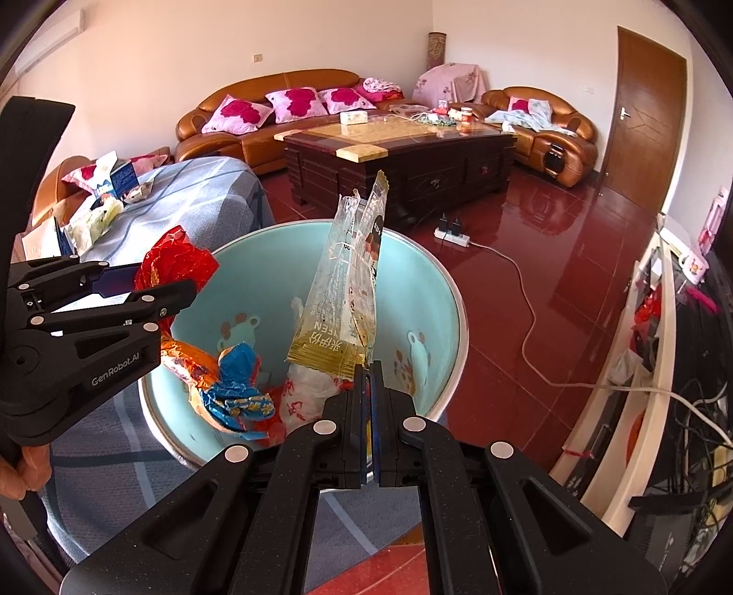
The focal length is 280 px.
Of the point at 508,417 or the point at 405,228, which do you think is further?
the point at 405,228

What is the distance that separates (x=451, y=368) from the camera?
0.14 m

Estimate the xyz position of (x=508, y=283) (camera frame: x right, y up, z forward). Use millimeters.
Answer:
(591, 67, 1039)

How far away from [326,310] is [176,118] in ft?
9.67

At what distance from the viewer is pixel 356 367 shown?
0.11m

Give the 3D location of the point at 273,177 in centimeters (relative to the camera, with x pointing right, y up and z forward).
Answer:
(-66.4, 92.1, 190.5)

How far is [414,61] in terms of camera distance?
2785mm

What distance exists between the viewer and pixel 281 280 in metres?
0.27

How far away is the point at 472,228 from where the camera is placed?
1.32 m

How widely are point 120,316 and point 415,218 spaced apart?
1287 millimetres

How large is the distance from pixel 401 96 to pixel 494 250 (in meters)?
2.19

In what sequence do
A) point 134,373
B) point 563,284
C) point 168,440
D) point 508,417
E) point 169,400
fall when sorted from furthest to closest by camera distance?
point 563,284, point 508,417, point 169,400, point 168,440, point 134,373

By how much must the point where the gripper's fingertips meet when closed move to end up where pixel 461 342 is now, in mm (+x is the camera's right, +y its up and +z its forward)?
(53, 14, 17)

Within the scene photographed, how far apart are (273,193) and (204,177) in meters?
1.47

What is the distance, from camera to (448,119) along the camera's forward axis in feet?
4.39

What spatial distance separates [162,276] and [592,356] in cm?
116.2

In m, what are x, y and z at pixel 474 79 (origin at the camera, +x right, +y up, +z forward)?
(1.391, 2.741, 2.501)

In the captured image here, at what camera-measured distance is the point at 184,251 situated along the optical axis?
0.15m

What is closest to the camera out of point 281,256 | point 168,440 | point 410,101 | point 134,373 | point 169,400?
point 134,373

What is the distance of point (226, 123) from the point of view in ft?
5.57

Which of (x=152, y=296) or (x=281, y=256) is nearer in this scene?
(x=152, y=296)

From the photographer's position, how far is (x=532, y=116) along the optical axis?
1829 millimetres

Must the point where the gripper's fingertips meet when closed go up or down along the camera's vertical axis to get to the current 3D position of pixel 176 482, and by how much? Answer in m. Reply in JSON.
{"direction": "down", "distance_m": 0.127}

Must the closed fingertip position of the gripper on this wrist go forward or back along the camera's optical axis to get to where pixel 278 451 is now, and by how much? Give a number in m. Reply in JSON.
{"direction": "back", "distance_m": 0.063}

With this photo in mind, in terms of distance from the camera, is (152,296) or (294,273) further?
(294,273)

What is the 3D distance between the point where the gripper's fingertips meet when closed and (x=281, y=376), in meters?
0.24

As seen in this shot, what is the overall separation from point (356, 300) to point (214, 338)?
18.3 centimetres
